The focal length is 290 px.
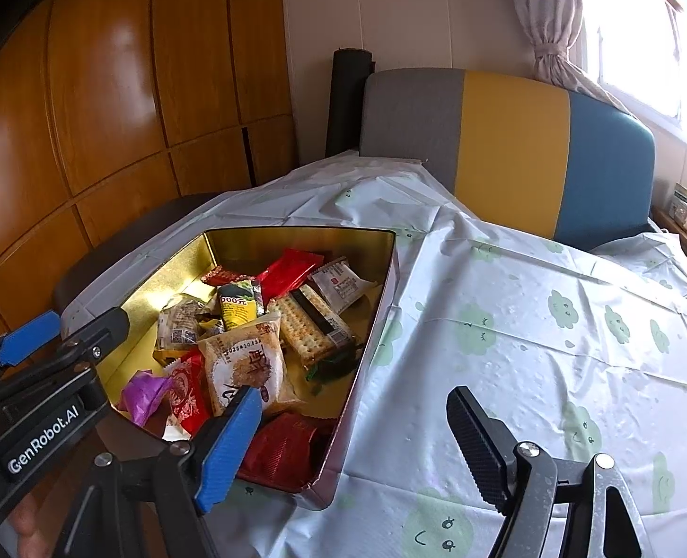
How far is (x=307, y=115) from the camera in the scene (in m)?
1.33

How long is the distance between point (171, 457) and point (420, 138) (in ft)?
3.41

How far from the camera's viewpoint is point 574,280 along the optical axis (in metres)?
0.31

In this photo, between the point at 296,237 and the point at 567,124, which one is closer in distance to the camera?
the point at 296,237

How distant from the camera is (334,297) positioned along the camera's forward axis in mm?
275

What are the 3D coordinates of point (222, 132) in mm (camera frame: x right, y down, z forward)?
(-484, -598, 992)

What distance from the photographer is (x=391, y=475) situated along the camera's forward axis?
0.15 metres

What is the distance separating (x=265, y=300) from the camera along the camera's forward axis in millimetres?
291

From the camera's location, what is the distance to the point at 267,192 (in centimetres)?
65.1

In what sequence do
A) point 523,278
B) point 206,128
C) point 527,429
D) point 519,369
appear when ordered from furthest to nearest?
point 206,128 → point 523,278 → point 519,369 → point 527,429

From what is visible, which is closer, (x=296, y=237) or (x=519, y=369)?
(x=519, y=369)

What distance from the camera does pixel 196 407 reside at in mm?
184

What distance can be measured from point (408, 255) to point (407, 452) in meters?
0.25

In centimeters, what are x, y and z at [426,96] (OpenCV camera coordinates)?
(27.5, -64.0, 83.7)

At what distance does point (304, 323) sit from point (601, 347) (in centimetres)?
31.2

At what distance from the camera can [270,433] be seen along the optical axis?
0.15 m

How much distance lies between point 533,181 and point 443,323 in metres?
0.80

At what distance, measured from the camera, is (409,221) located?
0.44 m

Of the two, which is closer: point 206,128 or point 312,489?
point 312,489

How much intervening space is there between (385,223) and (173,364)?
0.35 metres

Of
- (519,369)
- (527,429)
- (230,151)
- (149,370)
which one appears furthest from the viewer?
(230,151)

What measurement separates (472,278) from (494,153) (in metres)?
0.71

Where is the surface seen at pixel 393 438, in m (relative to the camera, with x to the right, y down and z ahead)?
(0.034, 0.109, 0.176)
